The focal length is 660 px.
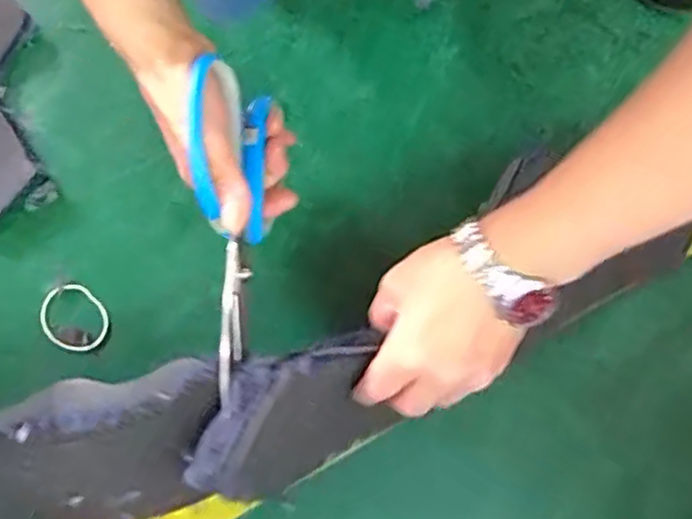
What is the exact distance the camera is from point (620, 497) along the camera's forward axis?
460 mm

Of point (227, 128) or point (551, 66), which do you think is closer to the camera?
point (227, 128)

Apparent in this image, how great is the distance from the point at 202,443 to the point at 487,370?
162 mm

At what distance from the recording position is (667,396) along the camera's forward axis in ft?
1.563

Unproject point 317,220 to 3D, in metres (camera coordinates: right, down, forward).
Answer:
(-0.022, -0.028, 0.465)

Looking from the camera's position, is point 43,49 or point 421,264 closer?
point 421,264

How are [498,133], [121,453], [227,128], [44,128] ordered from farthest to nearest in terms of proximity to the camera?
[498,133] → [44,128] → [121,453] → [227,128]

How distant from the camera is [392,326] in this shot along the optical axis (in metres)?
0.375

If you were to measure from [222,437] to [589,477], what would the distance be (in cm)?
24.6

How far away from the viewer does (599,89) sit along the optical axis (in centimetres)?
49.9

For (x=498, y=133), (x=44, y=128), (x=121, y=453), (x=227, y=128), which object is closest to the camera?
(x=227, y=128)

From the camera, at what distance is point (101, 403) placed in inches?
14.56

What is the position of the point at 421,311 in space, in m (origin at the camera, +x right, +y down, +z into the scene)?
(0.038, 0.027, 0.355)

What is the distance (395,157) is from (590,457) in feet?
0.774

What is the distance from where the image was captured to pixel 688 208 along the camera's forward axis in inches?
11.51

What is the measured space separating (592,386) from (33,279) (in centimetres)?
38.2

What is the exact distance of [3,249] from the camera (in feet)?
1.408

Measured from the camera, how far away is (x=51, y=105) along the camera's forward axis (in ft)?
1.456

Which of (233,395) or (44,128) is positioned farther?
(44,128)

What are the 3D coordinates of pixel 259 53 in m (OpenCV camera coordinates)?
(-0.064, -0.151, 0.475)

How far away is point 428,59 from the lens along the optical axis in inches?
19.28

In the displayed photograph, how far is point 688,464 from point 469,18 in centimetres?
33.6

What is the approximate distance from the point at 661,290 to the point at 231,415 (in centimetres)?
30.3
